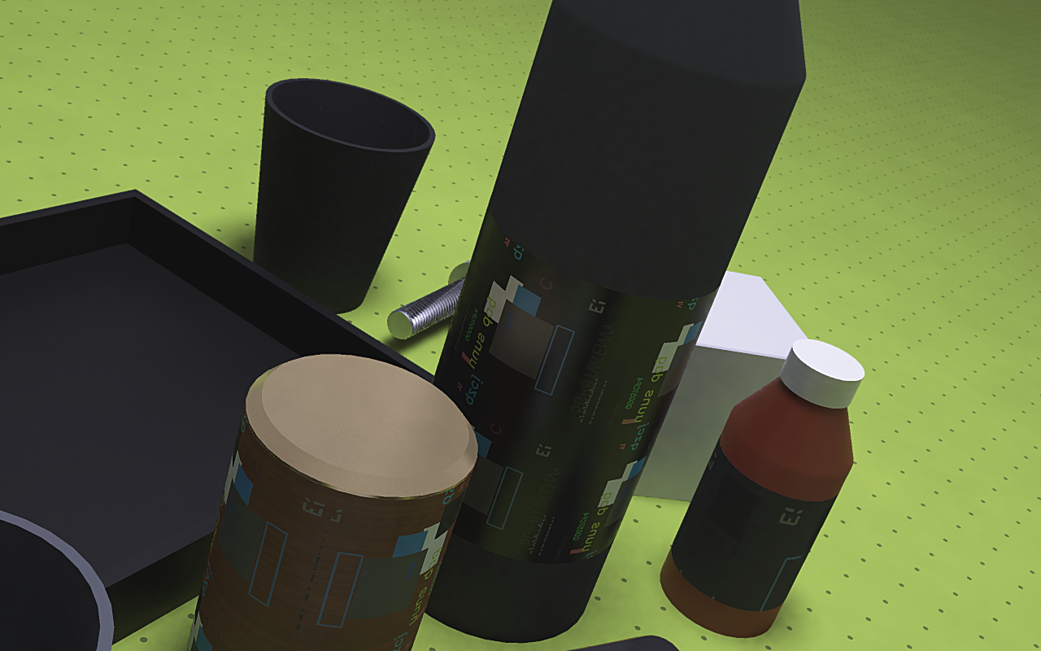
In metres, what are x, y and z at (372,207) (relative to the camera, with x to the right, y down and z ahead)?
(-0.073, -0.059, 0.646)

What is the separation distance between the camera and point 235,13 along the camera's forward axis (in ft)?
3.504

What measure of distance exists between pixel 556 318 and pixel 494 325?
0.084ft

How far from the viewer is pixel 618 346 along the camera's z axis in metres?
0.439

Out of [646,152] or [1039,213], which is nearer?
[646,152]

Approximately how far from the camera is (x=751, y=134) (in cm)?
41.2

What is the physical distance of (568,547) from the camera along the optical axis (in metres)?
0.483

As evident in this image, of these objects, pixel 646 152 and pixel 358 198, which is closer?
pixel 646 152

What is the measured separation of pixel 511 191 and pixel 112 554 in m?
0.197

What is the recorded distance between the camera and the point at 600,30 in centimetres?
40.1

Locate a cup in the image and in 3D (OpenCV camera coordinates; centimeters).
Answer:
(333, 185), at (-9.0, -6.8, 63.2)

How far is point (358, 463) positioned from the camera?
0.381 m

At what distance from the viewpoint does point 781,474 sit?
0.508 metres

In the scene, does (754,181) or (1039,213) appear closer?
(754,181)

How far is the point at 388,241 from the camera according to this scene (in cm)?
67.9

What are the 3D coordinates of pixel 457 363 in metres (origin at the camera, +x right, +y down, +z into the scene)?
(-0.023, 0.014, 0.470)

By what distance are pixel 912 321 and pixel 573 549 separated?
51.2cm

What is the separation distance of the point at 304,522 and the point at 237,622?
50 mm
